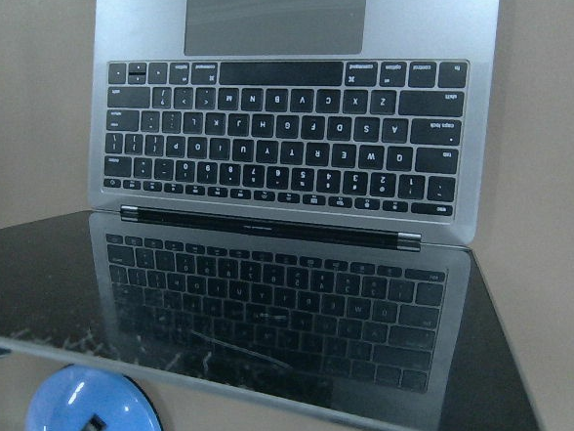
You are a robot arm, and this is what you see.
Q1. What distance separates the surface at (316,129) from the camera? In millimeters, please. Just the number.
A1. 321

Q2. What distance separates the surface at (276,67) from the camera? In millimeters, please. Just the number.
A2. 328

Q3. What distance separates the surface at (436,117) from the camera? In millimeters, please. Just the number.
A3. 299

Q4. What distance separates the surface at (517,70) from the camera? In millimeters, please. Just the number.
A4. 291

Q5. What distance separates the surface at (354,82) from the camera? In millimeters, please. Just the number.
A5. 312

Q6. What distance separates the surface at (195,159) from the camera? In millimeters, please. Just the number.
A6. 349

